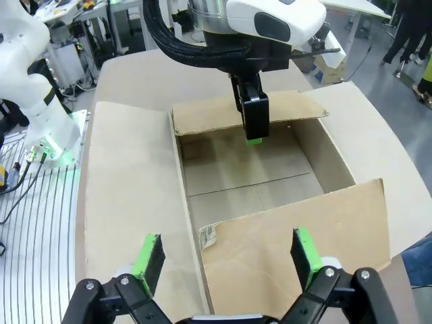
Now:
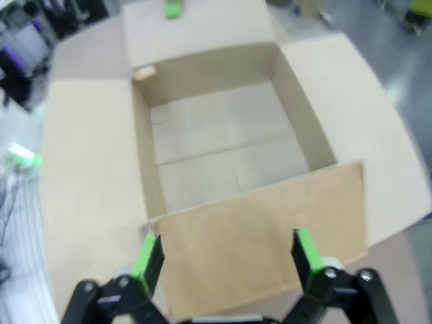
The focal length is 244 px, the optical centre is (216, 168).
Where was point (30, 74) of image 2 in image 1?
[62, 91]
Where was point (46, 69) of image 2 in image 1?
[79, 90]
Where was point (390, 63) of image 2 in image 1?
[402, 130]
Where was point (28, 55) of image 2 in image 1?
[64, 73]
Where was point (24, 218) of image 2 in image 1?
[35, 205]
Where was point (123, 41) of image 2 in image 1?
[166, 68]
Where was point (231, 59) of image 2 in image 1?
hidden
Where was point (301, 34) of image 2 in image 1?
hidden
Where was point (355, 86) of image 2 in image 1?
[362, 118]
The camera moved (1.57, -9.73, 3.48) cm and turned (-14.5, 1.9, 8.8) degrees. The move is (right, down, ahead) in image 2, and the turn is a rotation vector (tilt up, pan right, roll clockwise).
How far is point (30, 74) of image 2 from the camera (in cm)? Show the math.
Match in image 1: (62, 91)
Lens distortion: too large to triangulate
Depth by eye ≈ 164.8 cm
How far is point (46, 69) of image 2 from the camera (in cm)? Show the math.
Match in image 1: (79, 90)
Lens distortion: too large to triangulate
Depth by eye ≈ 166.0 cm
